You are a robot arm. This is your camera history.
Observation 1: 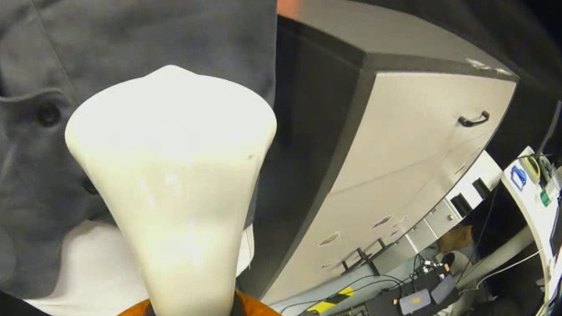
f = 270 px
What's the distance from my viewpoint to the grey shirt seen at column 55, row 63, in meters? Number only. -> 0.122
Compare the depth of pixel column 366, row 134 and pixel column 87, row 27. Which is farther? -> pixel column 366, row 134
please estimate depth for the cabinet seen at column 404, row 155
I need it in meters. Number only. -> 0.306
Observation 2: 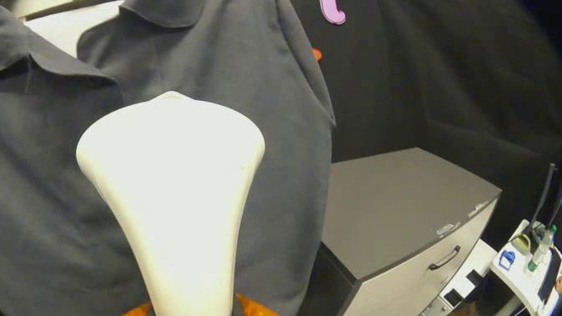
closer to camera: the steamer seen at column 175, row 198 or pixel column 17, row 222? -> steamer seen at column 175, row 198
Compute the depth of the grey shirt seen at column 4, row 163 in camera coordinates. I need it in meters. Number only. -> 0.153
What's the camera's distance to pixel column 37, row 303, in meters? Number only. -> 0.172
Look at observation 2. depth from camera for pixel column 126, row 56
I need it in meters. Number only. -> 0.205
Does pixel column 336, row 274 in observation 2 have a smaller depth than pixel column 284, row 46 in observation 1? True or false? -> False
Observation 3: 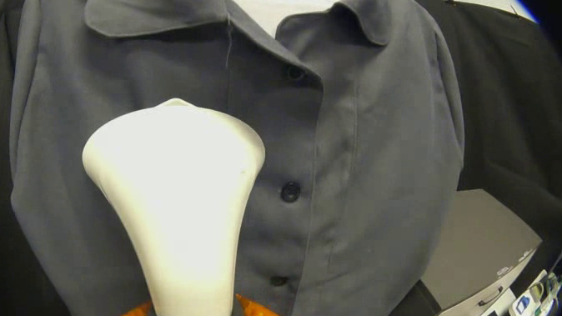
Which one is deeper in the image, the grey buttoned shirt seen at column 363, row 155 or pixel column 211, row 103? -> grey buttoned shirt seen at column 363, row 155
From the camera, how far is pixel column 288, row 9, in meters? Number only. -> 0.197
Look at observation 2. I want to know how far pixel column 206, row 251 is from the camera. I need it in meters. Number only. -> 0.110
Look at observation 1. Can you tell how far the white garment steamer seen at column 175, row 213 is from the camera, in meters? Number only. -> 0.108
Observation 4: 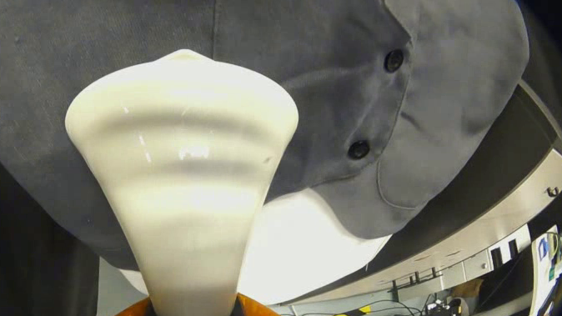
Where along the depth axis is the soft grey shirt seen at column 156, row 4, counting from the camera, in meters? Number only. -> 0.086
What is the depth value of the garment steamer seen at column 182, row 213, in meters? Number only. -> 0.106
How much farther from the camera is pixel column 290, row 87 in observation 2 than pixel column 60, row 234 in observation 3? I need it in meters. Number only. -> 0.159
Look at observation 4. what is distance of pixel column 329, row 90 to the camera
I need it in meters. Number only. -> 0.140
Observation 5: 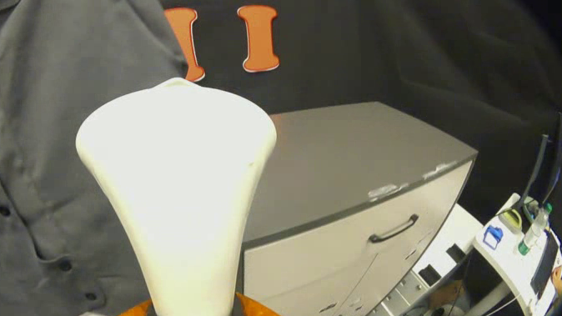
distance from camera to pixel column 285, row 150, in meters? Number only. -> 0.466
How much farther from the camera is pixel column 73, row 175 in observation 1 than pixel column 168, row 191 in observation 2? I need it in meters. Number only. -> 0.054
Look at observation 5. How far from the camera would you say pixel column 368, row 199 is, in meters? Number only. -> 0.352
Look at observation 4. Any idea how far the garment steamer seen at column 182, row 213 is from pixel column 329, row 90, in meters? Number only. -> 0.101
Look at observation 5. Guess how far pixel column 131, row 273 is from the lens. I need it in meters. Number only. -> 0.291
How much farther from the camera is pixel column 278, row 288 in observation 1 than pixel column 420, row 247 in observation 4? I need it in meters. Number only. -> 0.295
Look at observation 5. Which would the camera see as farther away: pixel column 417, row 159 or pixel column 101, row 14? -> pixel column 417, row 159
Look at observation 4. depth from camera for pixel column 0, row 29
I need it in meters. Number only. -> 0.055
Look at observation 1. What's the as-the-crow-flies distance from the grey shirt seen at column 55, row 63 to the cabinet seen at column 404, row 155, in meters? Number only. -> 0.348
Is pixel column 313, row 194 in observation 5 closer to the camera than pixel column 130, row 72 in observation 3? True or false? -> False
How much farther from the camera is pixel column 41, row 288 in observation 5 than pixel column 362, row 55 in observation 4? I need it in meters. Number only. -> 0.095
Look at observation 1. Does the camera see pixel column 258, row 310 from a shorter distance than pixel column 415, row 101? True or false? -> True
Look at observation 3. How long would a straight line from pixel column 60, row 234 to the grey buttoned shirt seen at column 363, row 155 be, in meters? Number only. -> 0.268
